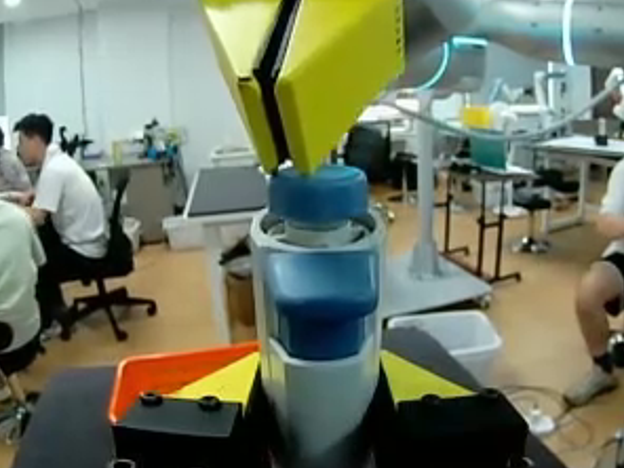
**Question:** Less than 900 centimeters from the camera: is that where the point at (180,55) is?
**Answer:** yes

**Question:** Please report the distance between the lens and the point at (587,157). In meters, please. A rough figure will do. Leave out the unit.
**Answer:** 2.86

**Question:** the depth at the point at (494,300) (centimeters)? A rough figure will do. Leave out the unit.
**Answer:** 249

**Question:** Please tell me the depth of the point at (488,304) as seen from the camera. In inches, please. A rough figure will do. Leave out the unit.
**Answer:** 96

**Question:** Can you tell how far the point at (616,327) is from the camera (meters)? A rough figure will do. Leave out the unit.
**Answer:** 2.01

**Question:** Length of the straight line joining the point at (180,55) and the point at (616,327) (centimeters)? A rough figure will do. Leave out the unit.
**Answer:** 496

